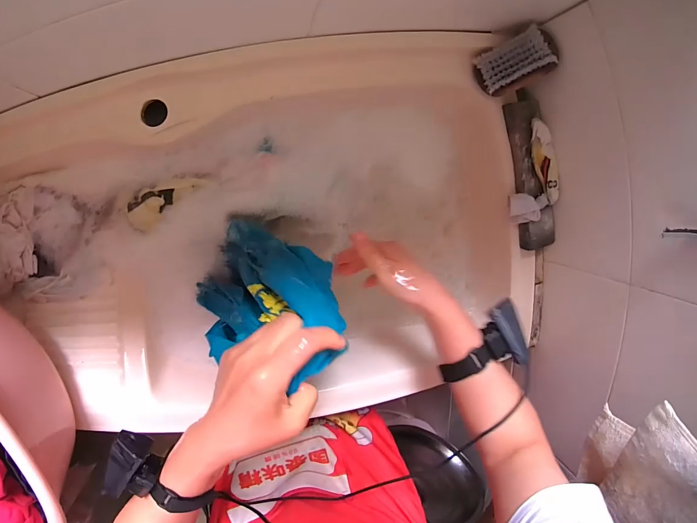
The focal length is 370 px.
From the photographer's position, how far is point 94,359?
0.436 metres

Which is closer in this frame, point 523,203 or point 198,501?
point 198,501

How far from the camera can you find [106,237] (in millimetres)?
466

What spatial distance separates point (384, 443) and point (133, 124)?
618mm

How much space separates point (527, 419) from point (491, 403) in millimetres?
49

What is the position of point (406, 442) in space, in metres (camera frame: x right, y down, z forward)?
(0.191, 0.513, 0.959)

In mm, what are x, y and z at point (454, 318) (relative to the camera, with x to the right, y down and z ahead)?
(111, 60, 369)

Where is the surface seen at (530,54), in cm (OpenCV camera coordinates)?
(24.8, -23.9, 37.0)

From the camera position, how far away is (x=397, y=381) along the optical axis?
522mm

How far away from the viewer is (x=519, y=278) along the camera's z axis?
531 millimetres

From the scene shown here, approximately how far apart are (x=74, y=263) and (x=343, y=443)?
522mm

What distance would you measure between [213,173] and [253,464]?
47.3 cm

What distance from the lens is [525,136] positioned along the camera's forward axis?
1.487 feet

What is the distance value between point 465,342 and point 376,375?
0.188 m

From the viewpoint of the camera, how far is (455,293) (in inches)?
24.03

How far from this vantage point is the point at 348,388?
0.514m

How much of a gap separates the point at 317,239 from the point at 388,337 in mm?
191

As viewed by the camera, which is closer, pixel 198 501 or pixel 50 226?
pixel 198 501

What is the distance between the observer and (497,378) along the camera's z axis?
1.170 ft

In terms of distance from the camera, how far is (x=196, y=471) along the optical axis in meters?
0.243
